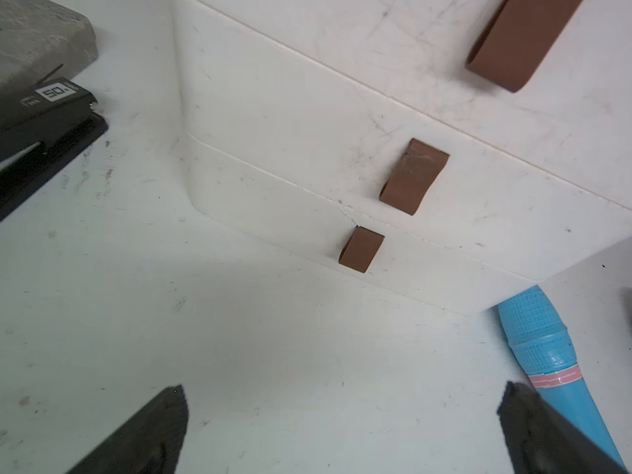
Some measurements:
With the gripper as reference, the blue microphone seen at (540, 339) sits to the right.
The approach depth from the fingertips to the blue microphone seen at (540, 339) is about 119 mm.
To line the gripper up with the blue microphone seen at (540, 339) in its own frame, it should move 148 mm right and 100 mm down.
